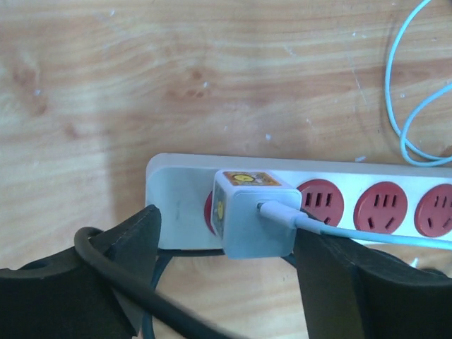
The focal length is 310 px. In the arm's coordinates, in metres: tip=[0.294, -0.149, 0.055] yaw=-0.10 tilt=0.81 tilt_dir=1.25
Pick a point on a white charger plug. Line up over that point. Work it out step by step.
White charger plug: pixel (254, 236)
Going straight down, the gripper lands at: (226, 210)
Error right in the image ~ 0.007 m
Error up in the image ~ -0.005 m
Image right, in the arm's axes = (cos(yaw), sin(yaw)) = (cos(-0.10), sin(-0.10)) = (0.995, -0.100)
Image up, in the arm's axes = (-sin(yaw), cos(yaw)) = (0.100, 0.995)
Move = error right * image right + error up * image up = 0.007 * (0.995, -0.100) + (-0.005) * (0.100, 0.995) = (0.006, -0.006) m
Target = tip + move = (0.294, -0.149) + (0.006, -0.006) = (0.300, -0.155) m
Length of the move = sqrt(0.006**2 + (-0.006)**2) = 0.008 m
Lined up before moving (within 0.02 m)? 0.008 < 0.02, so yes
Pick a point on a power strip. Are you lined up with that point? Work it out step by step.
Power strip: pixel (443, 192)
Going straight down, the gripper lands at: (226, 210)
Error right in the image ~ 0.142 m
Error up in the image ~ 0.005 m
Image right, in the arm's axes = (cos(yaw), sin(yaw)) = (cos(-0.10), sin(-0.10)) = (0.995, -0.100)
Image up, in the arm's axes = (-sin(yaw), cos(yaw)) = (0.100, 0.995)
Move = error right * image right + error up * image up = 0.142 * (0.995, -0.100) + 0.005 * (0.100, 0.995) = (0.142, -0.009) m
Target = tip + move = (0.294, -0.149) + (0.142, -0.009) = (0.436, -0.158) m
Length of the move = sqrt(0.142**2 + (-0.009)**2) = 0.142 m
Lined up (within 0.02 m)? 0.142 >= 0.02, so no
